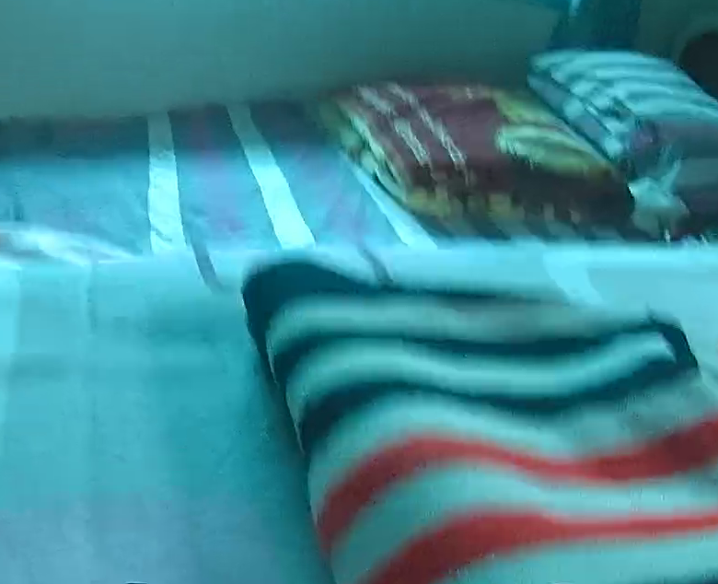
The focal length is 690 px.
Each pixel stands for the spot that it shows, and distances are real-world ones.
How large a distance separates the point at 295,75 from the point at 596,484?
1.710m

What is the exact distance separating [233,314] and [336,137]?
127.4 centimetres

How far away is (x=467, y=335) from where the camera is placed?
0.259 metres

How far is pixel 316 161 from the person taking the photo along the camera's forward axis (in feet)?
4.706

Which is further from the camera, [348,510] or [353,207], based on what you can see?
[353,207]

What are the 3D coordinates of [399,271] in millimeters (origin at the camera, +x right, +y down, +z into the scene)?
(23, -12, 387)

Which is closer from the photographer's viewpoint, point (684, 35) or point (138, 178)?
point (138, 178)

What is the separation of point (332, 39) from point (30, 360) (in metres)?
1.643

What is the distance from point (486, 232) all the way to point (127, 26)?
103.9 centimetres

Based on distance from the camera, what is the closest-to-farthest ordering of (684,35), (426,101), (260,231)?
(260,231)
(426,101)
(684,35)

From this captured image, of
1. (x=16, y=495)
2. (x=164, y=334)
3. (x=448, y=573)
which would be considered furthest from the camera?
(x=164, y=334)

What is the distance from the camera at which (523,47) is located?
1.925 metres

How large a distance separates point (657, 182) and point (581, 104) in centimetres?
32.1

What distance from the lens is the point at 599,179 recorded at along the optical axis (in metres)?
1.314

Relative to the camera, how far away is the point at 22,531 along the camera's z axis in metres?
0.206

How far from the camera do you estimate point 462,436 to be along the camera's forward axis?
19.9 cm

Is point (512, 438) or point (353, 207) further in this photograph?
point (353, 207)

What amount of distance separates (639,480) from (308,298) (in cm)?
13.8

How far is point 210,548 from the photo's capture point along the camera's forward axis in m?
0.214

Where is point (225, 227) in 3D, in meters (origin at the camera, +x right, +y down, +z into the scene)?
(-0.214, -0.108, 1.085)

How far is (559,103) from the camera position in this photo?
5.389 ft

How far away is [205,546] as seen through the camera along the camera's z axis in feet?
0.703

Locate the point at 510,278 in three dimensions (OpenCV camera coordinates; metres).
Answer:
(0.090, -0.010, 0.404)
